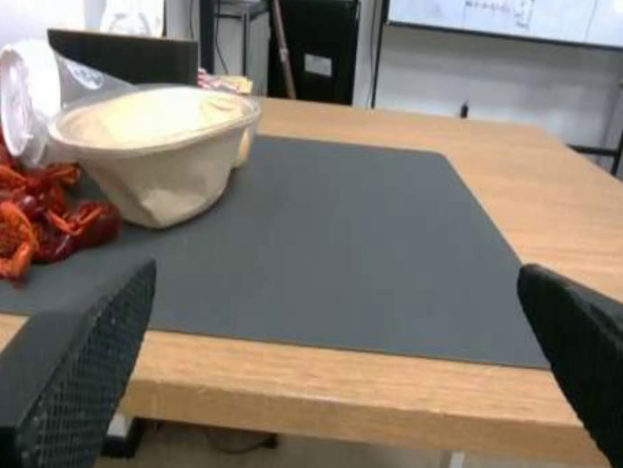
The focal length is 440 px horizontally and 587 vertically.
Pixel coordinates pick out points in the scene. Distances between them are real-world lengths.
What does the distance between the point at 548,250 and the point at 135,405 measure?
33.1 cm

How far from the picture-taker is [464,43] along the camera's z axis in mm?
2814

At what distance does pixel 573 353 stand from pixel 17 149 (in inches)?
16.94

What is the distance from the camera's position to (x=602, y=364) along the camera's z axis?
0.089m

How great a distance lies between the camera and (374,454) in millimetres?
1204

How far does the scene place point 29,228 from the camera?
11.30 inches

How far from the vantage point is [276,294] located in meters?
0.295

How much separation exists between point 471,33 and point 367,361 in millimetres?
2621

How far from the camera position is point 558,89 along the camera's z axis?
2.900 m

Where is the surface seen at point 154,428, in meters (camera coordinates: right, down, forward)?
(-0.429, 0.402, 1.190)

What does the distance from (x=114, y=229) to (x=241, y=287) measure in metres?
0.114

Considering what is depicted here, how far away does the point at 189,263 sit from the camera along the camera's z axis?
0.320 metres

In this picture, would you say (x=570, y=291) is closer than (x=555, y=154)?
Yes

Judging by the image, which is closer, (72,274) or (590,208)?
(72,274)

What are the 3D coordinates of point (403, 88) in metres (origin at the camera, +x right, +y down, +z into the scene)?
(0.598, -0.700, 2.900)

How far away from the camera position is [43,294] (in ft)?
0.908

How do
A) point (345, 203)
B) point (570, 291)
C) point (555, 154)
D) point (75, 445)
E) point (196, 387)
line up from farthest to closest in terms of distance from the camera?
point (555, 154) → point (345, 203) → point (196, 387) → point (570, 291) → point (75, 445)

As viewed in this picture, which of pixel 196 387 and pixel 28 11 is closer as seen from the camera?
pixel 196 387

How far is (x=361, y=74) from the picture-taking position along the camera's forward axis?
281.9cm

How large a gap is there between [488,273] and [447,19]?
2.434m

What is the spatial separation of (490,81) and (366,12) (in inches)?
34.88

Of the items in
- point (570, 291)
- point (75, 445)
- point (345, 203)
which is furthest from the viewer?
point (345, 203)

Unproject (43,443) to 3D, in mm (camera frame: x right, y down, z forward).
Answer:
(-43, 25, 69)
